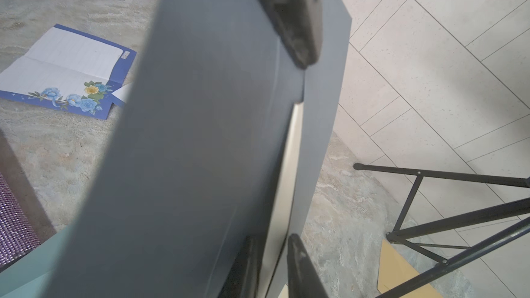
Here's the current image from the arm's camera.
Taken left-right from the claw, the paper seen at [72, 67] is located 13 in left.
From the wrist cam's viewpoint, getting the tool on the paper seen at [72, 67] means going up.
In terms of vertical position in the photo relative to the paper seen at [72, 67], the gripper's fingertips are further down.
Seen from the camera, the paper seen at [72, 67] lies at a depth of 13 in.
